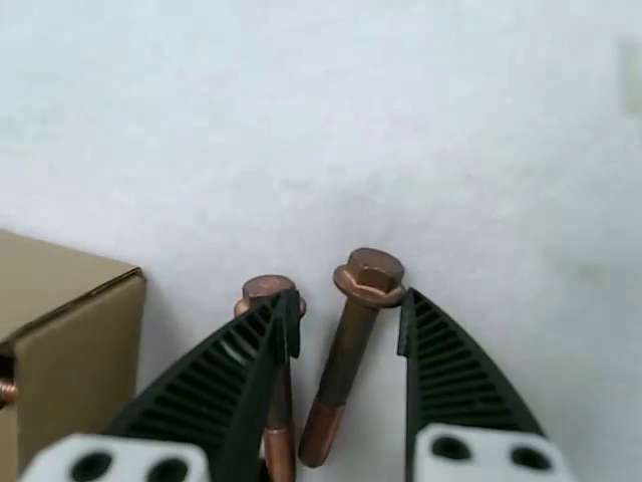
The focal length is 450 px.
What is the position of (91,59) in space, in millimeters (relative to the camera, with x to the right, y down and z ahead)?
(-70, -55, 139)

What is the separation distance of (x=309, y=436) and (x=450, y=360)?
68 mm

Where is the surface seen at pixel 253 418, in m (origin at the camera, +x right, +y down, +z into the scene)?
(-0.014, 0.037, 0.095)

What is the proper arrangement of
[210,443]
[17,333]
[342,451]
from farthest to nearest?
[342,451]
[17,333]
[210,443]

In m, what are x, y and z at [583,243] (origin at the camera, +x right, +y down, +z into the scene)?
(0.071, 0.001, 0.124)

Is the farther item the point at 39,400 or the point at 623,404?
the point at 623,404

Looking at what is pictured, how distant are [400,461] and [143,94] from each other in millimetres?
142

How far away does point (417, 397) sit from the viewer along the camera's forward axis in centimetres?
8.8

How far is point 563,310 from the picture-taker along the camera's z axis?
12.9 centimetres

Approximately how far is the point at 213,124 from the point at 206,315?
0.06 meters

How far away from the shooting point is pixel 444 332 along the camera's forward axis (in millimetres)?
106

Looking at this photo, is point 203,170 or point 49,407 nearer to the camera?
point 49,407

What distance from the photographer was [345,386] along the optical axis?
13.7cm

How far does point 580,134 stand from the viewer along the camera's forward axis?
0.12 m

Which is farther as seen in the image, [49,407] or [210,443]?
[49,407]

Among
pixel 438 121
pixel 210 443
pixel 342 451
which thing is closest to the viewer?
pixel 210 443

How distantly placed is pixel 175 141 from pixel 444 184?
8.2cm

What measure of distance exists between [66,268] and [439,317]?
0.11 meters

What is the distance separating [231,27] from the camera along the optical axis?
129 millimetres

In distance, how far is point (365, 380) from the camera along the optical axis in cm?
14.5

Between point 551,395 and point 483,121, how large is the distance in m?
0.08

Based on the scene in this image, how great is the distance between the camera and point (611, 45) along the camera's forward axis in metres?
0.11

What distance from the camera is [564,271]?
126mm
